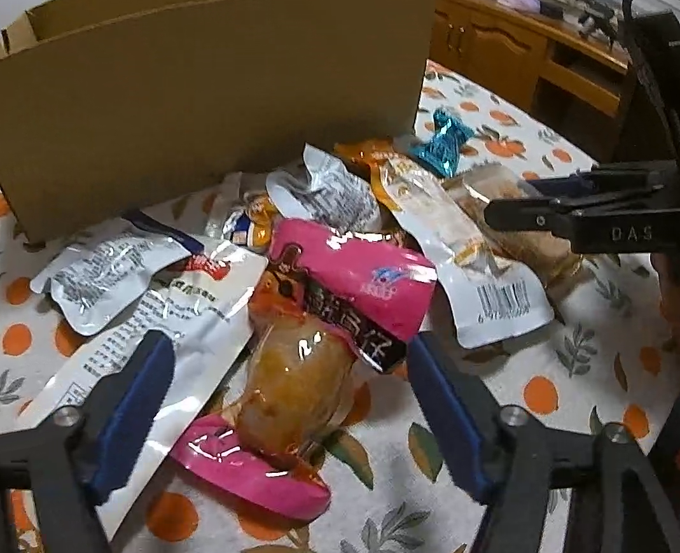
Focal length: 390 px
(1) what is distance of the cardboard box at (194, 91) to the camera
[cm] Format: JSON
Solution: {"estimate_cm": 18.3}
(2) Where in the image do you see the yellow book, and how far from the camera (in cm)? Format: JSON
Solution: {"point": null, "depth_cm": null}
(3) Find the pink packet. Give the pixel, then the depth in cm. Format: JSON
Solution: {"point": [328, 315], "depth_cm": 14.7}
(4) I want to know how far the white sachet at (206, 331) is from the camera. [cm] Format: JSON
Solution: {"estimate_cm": 15.6}
